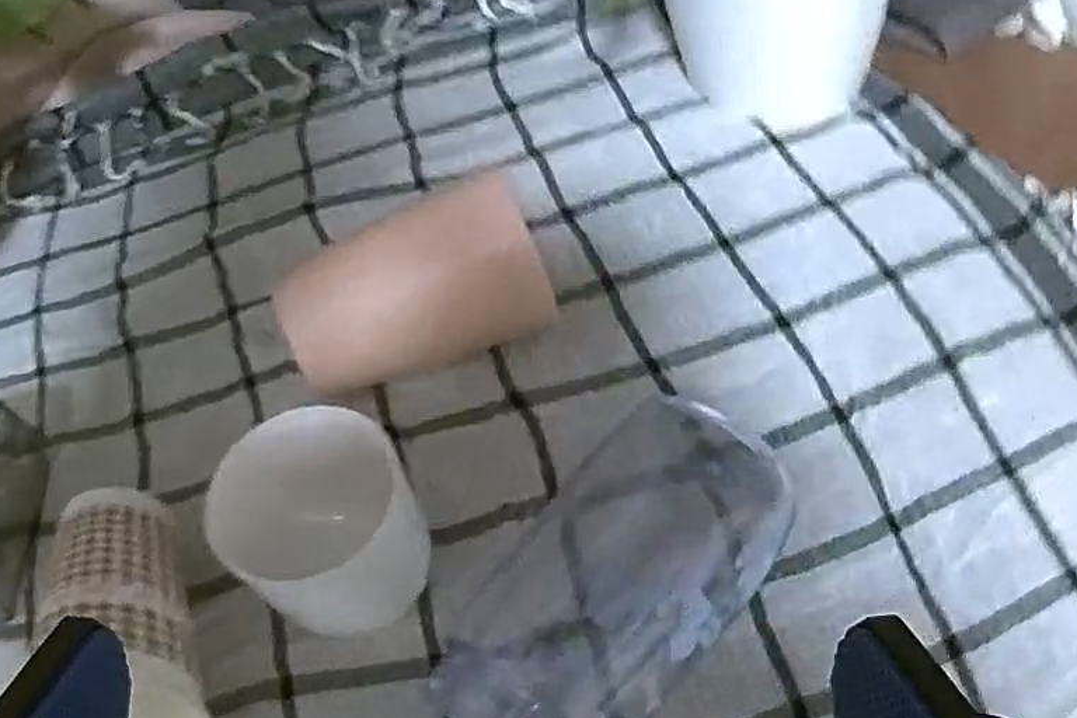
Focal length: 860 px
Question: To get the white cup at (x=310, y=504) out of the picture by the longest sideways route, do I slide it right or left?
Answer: right

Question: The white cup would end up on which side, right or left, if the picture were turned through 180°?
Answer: right

